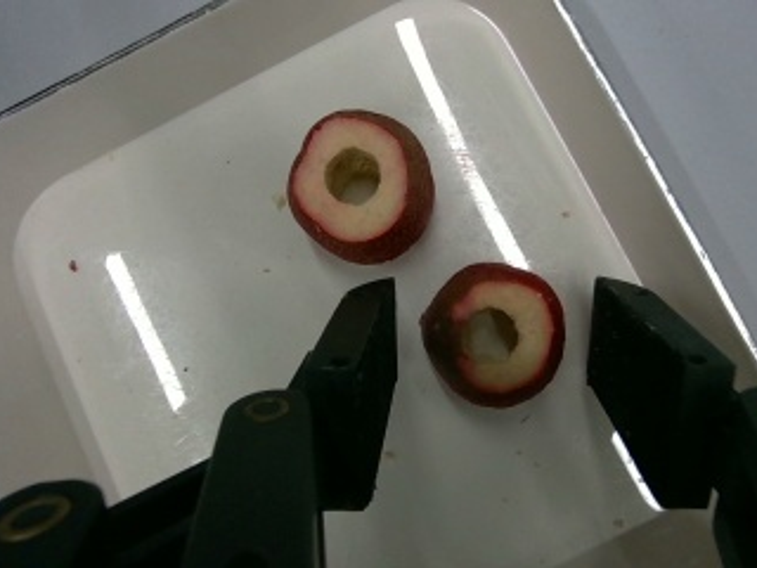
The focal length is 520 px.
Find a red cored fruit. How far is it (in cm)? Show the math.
Position in the image: (490, 320)
Edges: (447, 383), (546, 285)
Span in pixels = sqrt((546 - 447)^2 + (383 - 285)^2) = 139 px
True span: about 2.7 cm
Depth = focal length * true span / span in pixels = 520 * 2.7 / 139 = 10.1 cm
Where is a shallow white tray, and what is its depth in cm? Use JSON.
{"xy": [171, 278], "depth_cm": 12.3}
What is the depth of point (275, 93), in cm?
12.5
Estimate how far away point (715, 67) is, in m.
0.12
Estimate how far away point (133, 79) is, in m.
0.12
